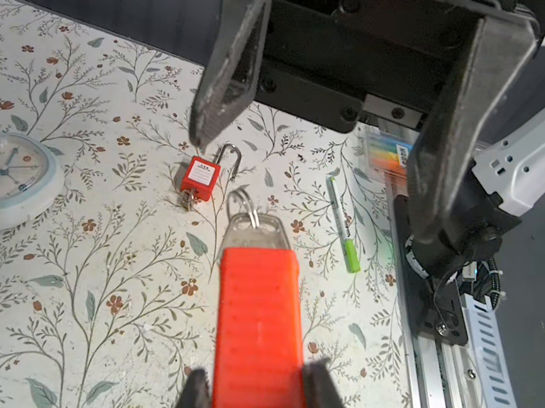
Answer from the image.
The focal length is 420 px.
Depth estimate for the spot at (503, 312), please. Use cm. 58.2cm
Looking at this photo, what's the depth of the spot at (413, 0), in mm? 155mm
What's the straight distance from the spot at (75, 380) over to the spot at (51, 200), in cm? 17.2cm
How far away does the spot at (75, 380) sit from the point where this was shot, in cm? 37.5cm
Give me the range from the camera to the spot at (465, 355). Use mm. 523mm
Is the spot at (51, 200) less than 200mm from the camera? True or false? false
